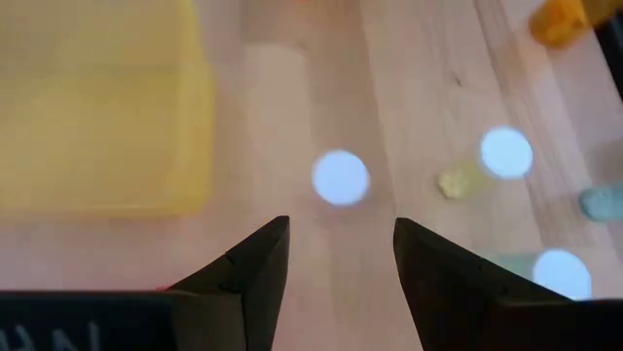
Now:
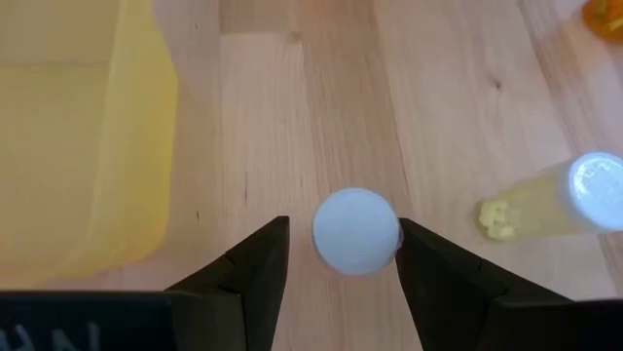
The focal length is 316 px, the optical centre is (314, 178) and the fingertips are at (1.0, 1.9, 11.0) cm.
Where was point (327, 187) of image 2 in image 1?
[324, 156]
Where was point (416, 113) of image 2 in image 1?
[393, 105]
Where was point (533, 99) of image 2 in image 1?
[486, 95]
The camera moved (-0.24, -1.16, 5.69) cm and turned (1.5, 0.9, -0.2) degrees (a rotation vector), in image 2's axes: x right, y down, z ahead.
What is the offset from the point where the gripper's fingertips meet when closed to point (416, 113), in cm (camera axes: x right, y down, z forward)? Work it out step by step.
Match in image 1: (393, 105)
Lens distortion: small
With the camera's turn undone = (393, 105) rotated by (-1.5, -0.9, 0.2) degrees = (388, 114)
Shift in x = 388 - 416 = -28 px
Pixels from centre = 388 - 314 = 74 px
Depth = (focal length * move right - pixels from centre * move ahead) / shift = (316 * (-0.24) - 74 * 5.69) / (-28) = (-75.84 - 421.06) / (-28) = -496.9 / (-28) = 17.7 cm
Right of the camera = (x - centre x) * depth / focal length = (416 - 314) * 17.7 / 316 = 5.7 cm
Down from the camera = (y - centre y) * depth / focal length = (113 - 178) * 17.7 / 316 = -3.6 cm
From the fingertips = (right, down, depth) - fingertips = (5.7, -3.6, 17.7) - (1.0, 1.9, 11.0) = (4.7, -5.5, 6.7) cm
Between the fingers? no
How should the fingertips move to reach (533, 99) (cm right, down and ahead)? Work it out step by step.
Match in image 1: (486, 95)
Lens distortion: small
With the camera's turn undone = (486, 95) rotated by (-1.5, -0.9, 0.2) degrees = (479, 105)
Shift in x = 479 - 533 = -54 px
Pixels from centre = 479 - 314 = 165 px
Depth = (focal length * move right - pixels from centre * move ahead) / shift = (316 * (-0.24) - 165 * 5.69) / (-54) = (-75.84 - 938.85) / (-54) = -1014.69 / (-54) = 18.8 cm
Right of the camera ≈ 13.3 cm
Down from the camera ≈ -4.7 cm
From the fingertips = (right, down, depth) - fingertips = (13.3, -4.7, 18.8) - (1.0, 1.9, 11.0) = (12.3, -6.6, 7.8) cm
Between the fingers? no
